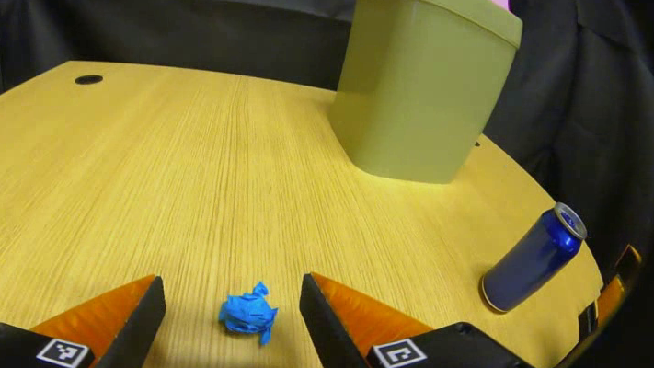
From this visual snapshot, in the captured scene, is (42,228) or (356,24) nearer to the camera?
(42,228)

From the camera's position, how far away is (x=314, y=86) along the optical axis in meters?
0.631

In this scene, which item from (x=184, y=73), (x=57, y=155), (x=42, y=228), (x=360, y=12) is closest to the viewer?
(x=42, y=228)

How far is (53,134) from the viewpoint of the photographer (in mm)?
226

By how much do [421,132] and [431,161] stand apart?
0.184 feet

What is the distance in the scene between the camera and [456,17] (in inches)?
9.74

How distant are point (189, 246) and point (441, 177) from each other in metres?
0.342

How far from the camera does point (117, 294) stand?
3.95 inches

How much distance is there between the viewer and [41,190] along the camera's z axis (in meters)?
0.165

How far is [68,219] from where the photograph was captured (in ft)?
0.525

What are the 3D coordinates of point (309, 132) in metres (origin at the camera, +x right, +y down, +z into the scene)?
(-0.023, -0.084, 0.417)

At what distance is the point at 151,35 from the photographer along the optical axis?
1.547 feet

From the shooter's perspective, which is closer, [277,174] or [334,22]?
[277,174]

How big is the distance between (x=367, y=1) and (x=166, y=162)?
33.6 cm

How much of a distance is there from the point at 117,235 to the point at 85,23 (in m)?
0.615

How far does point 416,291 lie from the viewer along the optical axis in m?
0.229

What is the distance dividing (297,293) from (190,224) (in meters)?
0.101

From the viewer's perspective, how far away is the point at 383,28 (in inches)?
11.32

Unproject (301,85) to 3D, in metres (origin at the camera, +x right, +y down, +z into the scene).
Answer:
(-0.051, -0.262, 0.658)

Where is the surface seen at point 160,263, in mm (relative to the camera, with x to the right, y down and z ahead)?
(-108, 64, 170)

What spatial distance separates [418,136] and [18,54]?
882 millimetres

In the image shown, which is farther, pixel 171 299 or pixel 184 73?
pixel 184 73

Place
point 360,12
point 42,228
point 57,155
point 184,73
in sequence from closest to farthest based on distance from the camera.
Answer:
point 42,228 < point 57,155 < point 360,12 < point 184,73
